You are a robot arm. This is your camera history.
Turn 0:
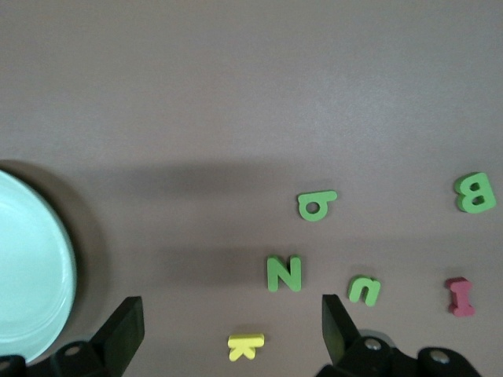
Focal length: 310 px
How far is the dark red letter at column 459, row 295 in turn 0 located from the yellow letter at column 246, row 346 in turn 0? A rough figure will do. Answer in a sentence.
That's roughly 19cm.

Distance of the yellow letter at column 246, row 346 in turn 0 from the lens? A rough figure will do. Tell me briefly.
Roughly 28cm from the viewpoint.

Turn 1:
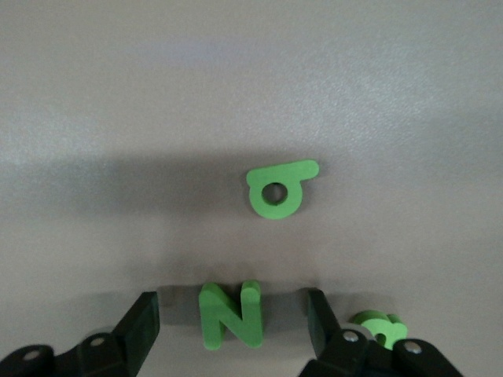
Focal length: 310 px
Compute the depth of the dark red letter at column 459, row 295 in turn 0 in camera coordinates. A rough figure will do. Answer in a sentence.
I'd estimate 26cm.

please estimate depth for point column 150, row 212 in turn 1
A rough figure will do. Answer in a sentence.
That's 15cm.

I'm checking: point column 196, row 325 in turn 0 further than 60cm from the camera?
no

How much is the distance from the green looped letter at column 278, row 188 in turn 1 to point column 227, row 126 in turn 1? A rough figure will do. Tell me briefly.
Just about 4cm.

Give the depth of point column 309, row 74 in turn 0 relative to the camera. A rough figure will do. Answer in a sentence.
The depth is 25cm.

